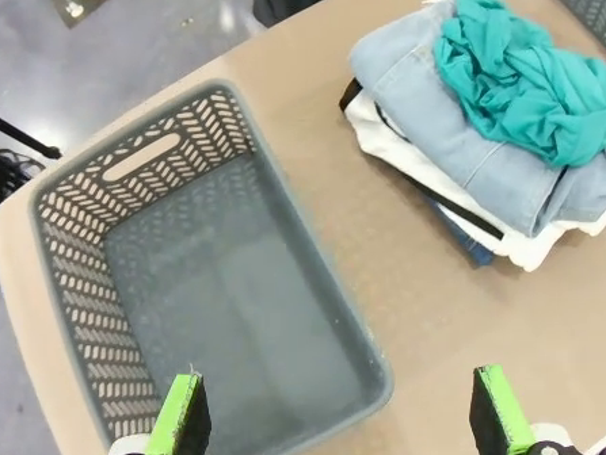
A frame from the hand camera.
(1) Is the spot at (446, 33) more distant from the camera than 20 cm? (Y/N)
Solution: Y
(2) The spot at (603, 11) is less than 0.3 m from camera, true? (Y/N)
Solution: N
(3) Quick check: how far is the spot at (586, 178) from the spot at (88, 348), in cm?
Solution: 44.5 cm
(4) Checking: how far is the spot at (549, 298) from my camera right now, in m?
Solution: 0.433 m
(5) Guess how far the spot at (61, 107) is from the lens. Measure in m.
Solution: 1.728 m
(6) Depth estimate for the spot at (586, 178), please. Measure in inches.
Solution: 14.3 in
